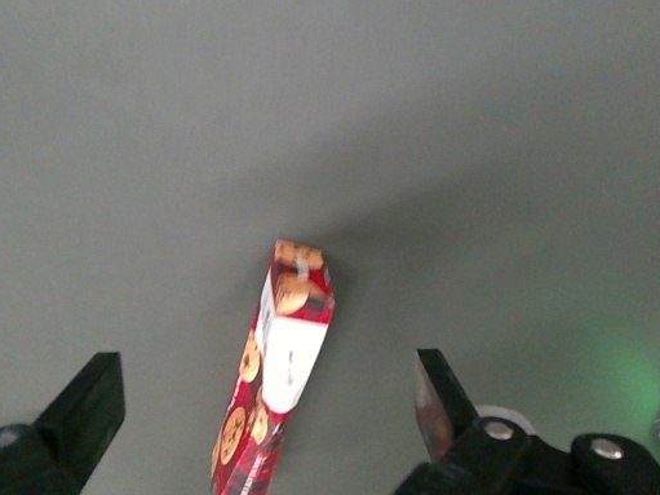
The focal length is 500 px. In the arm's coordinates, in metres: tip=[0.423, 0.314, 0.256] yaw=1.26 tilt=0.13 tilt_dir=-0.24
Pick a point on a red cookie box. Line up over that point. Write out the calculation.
Red cookie box: pixel (295, 347)
Where the gripper would land: (281, 163)
Error right in the image ~ 0.009 m
Error up in the image ~ -0.118 m
Image right, in the arm's axes = (cos(yaw), sin(yaw)) = (cos(1.26), sin(1.26)) = (0.306, 0.952)
Image up, in the arm's axes = (-sin(yaw), cos(yaw)) = (-0.952, 0.306)
Move = error right * image right + error up * image up = 0.009 * (0.306, 0.952) + (-0.118) * (-0.952, 0.306) = (0.115, -0.028) m
Target = tip + move = (0.423, 0.314) + (0.115, -0.028) = (0.538, 0.286) m
Length of the move = sqrt(0.115**2 + (-0.028)**2) = 0.118 m
Lined up to begin with (within 0.02 m)? 0.118 >= 0.02, so no
